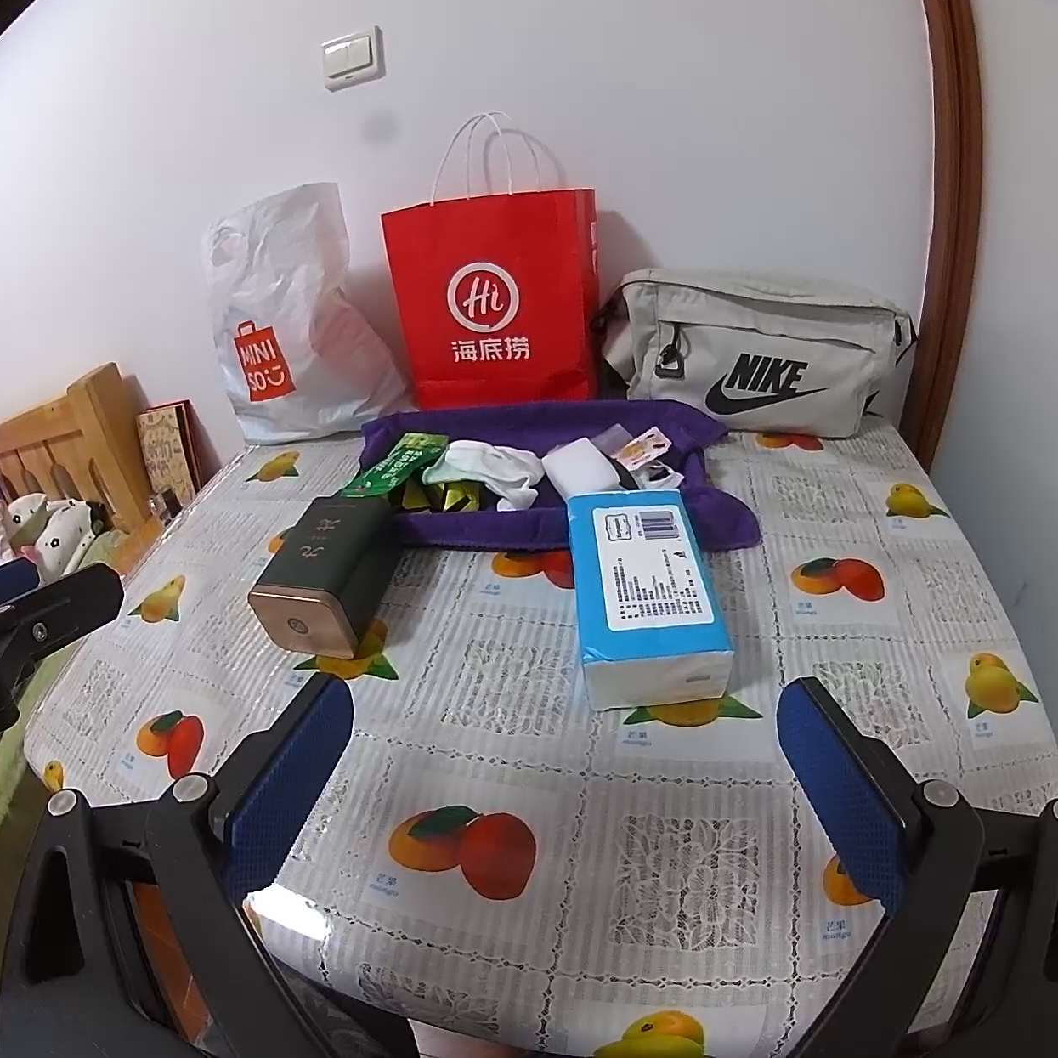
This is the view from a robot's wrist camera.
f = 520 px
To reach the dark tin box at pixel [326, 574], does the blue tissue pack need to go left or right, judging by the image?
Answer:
left
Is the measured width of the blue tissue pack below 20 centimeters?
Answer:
yes
